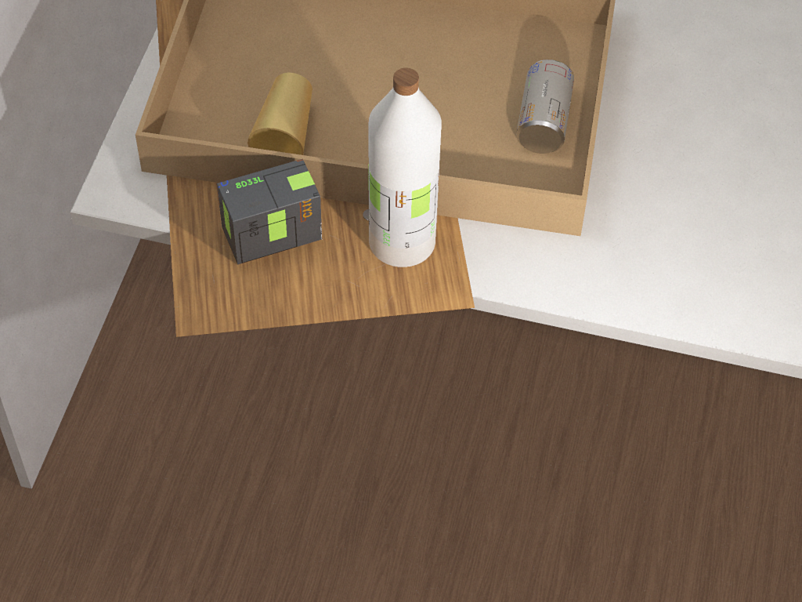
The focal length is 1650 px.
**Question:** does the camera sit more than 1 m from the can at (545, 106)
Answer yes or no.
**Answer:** yes

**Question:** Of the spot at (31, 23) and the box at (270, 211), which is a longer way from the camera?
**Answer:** The spot at (31, 23) is further away.

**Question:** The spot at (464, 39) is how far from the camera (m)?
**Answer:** The spot at (464, 39) sits about 2.39 m away.

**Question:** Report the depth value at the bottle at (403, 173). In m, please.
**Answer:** It's roughly 2.00 m from the lens.

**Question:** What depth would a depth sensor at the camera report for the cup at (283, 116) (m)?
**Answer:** It's roughly 2.20 m from the lens.

